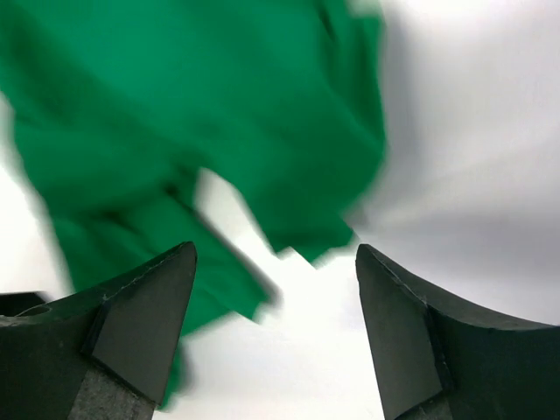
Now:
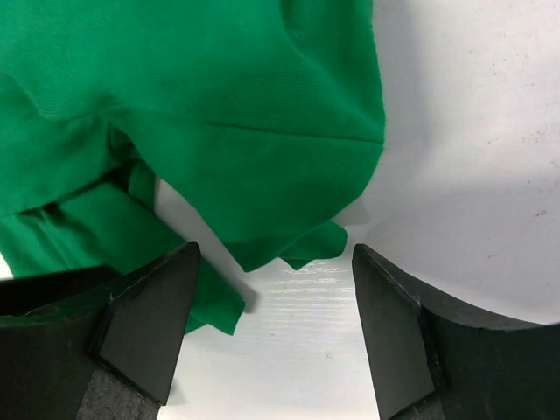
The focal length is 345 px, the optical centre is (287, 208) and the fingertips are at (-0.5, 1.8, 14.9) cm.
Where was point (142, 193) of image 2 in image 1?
[190, 199]
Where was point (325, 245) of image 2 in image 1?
[330, 236]
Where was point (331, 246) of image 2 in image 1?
[334, 237]
